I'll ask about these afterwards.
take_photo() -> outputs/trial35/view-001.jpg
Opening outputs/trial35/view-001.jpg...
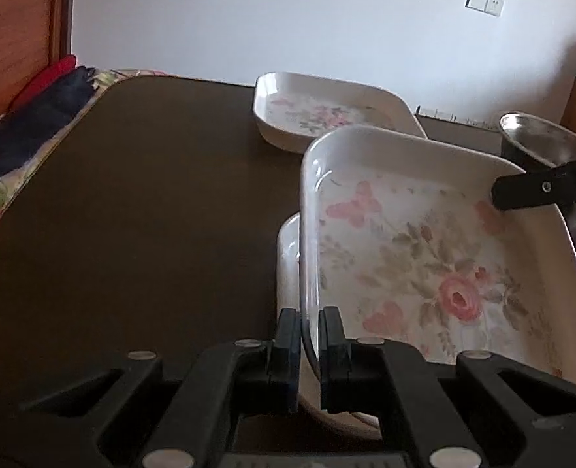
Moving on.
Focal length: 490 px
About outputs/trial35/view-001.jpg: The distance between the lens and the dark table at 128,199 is 28.2 cm.
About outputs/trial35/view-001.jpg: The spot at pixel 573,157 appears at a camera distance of 41.1 cm.
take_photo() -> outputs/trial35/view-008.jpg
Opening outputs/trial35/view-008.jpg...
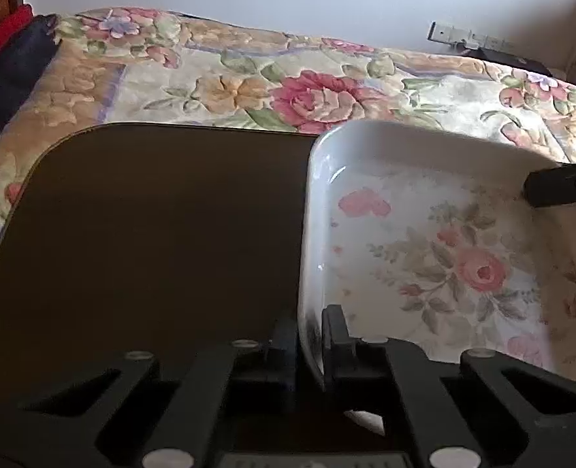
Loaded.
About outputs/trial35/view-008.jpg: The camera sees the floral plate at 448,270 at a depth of 19.2 cm.
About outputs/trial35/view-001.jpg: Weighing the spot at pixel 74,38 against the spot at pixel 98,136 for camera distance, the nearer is the spot at pixel 98,136.
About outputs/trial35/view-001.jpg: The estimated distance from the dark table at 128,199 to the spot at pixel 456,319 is 19.8 cm.
